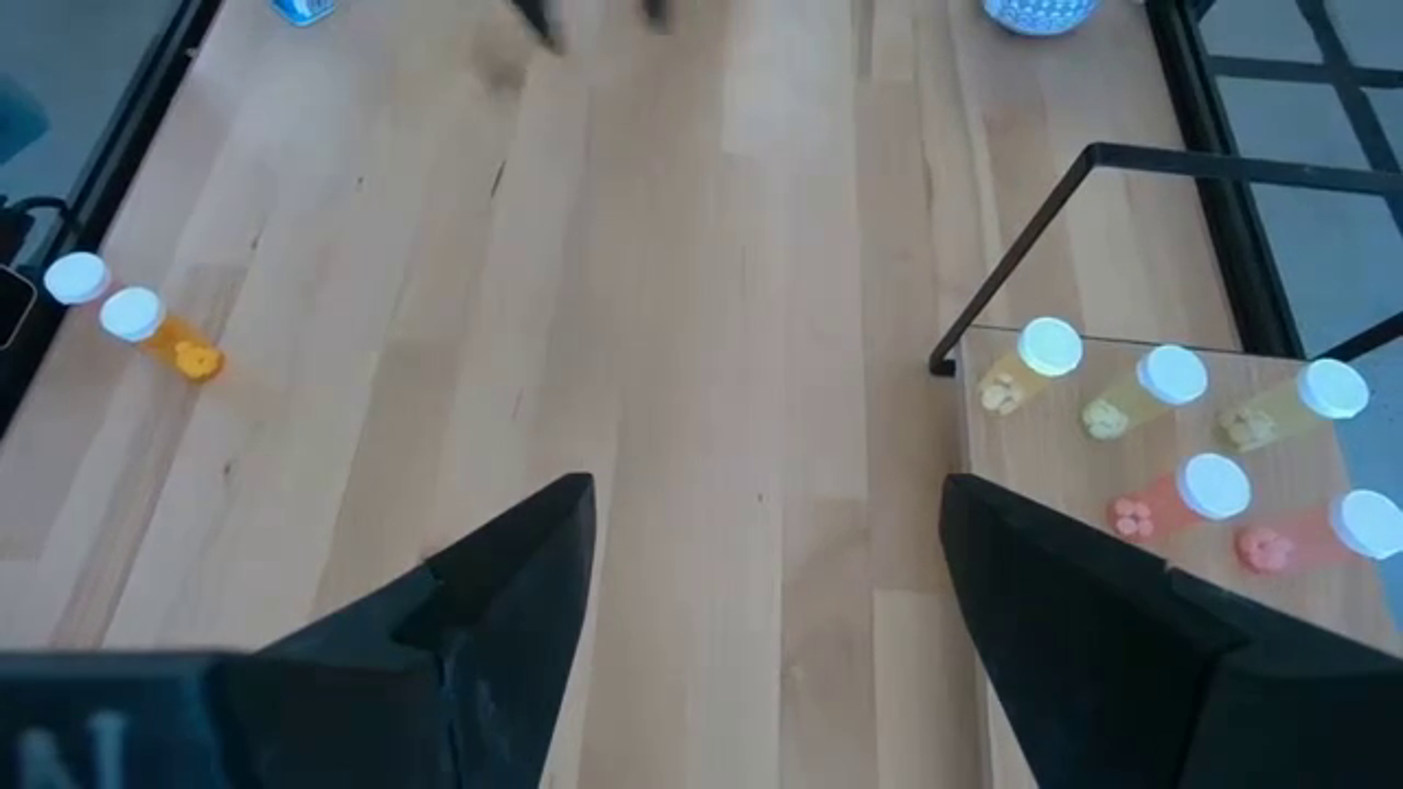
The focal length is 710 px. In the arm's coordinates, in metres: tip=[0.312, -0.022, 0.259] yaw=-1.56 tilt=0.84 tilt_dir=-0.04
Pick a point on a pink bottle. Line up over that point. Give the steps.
Pink bottle: pixel (1312, 538)
Going straight down, the gripper lands at: (690, 680)
Error right in the picture ≈ 0.268 m
Error up in the picture ≈ 0.050 m
Picture right, in the arm's axes = (cos(yaw), sin(yaw)) = (cos(-1.56), sin(-1.56)) = (0.011, -1.000)
Picture up, in the arm's axes = (-sin(yaw), cos(yaw)) = (1.000, 0.011)
Move = error right × picture right + error up × picture up = 0.268 × (0.011, -1.000) + 0.050 × (1.000, 0.011) = (0.053, -0.267) m
Goal = tip + move = (0.312, -0.022) + (0.053, -0.267) = (0.365, -0.289) m
Distance to move = √(0.053² + (-0.267)²) = 0.272 m
Lined up before the move (within 0.02 m)? 0.272 ≥ 0.02, so no
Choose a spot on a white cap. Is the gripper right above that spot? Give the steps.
White cap: pixel (1048, 342)
Going straight down, the gripper lands at: (690, 680)
Error right in the picture ≈ 0.154 m
Error up in the picture ≈ 0.130 m
Picture right, in the arm's axes = (cos(yaw), sin(yaw)) = (cos(-1.56), sin(-1.56)) = (0.011, -1.000)
Picture up, in the arm's axes = (-sin(yaw), cos(yaw)) = (1.000, 0.011)
Move = error right × picture right + error up × picture up = 0.154 × (0.011, -1.000) + 0.130 × (1.000, 0.011) = (0.132, -0.153) m
Goal = tip + move = (0.312, -0.022) + (0.132, -0.153) = (0.444, -0.175) m
Distance to move = √(0.132² + (-0.153)²) = 0.202 m
Lined up (within 0.02 m)? 0.202 ≥ 0.02, so no
